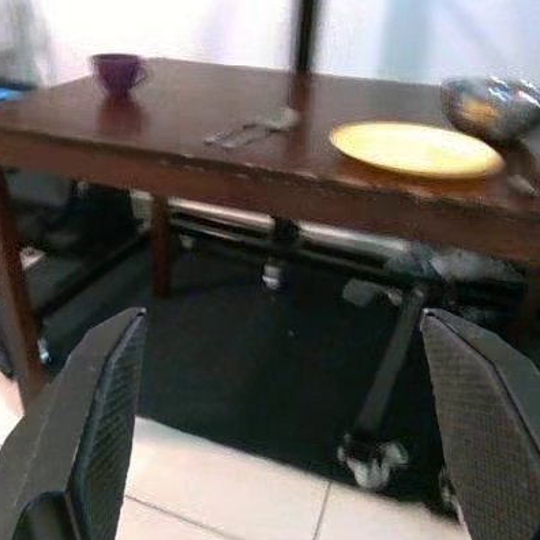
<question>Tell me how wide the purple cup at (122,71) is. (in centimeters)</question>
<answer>8.2</answer>
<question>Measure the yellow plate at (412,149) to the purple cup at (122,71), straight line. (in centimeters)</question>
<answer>51.3</answer>
